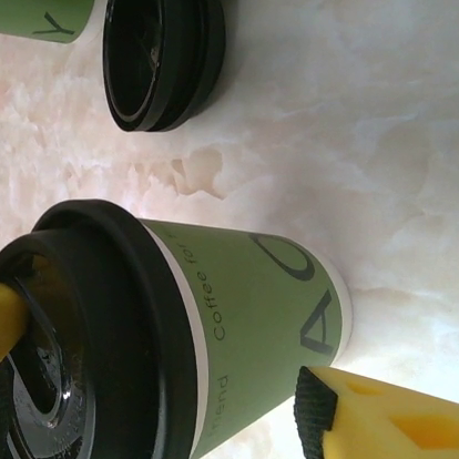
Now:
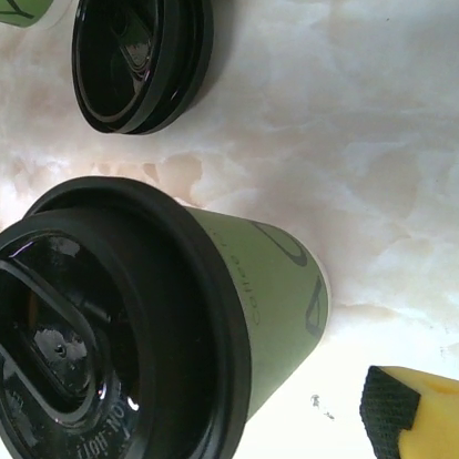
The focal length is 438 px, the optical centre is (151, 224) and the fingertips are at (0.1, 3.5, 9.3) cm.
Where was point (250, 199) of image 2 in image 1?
[266, 186]
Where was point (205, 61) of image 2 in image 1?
[217, 55]
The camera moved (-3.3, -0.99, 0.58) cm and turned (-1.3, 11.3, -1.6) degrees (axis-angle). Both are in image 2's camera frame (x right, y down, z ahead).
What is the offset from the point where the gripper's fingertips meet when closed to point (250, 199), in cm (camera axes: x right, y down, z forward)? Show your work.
Match in image 1: (266, 186)
Lens distortion: small
Without the rotation = (266, 186) rotated by (1.3, -11.3, 1.6) degrees = (178, 179)
Disparity in x = 178 − 250 = -72 px
Pixels from centre = 178 − 151 = 27 px
Depth = (focal length × move right − pixels from centre × move ahead) / disparity = (438 × (-3.3) − 27 × 0.58) / (-72) = (-1445.4 − 15.66) / (-72) = -1461.06 / (-72) = 20.3 cm
Right of the camera = (x − centre x) × depth / focal length = (250 − 151) × 20.3 / 438 = 4.6 cm
Down from the camera = (y − centre y) × depth / focal length = (199 − 224) × 20.3 / 438 = -1.2 cm
From the fingertips = (right, down, depth) − fingertips = (4.6, -1.2, 20.3) − (0.1, 3.5, 9.3) = (4.5, -4.7, 11.0) cm
Between the fingers? no
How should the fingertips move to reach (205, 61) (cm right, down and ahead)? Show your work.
Match in image 1: (217, 55)
Lens distortion: small
Without the rotation = (217, 55) rotated by (1.3, -11.3, 1.6) degrees = (135, 46)
Disparity in x = 135 − 205 = -70 px
Pixels from centre = 135 − 151 = -16 px
Depth = (focal length × move right − pixels from centre × move ahead) / disparity = (438 × (-3.3) − (-16) × 0.58) / (-70) = (-1445.4 − (-9.28)) / (-70) = -1436.12 / (-70) = 20.5 cm
Right of the camera = (x − centre x) × depth / focal length = (205 − 151) × 20.5 / 438 = 2.5 cm
Down from the camera = (y − centre y) × depth / focal length = (61 − 224) × 20.5 / 438 = -7.6 cm
From the fingertips = (right, down, depth) − fingertips = (2.5, -7.6, 20.5) − (0.1, 3.5, 9.3) = (2.4, -11.1, 11.2) cm
Between the fingers? no
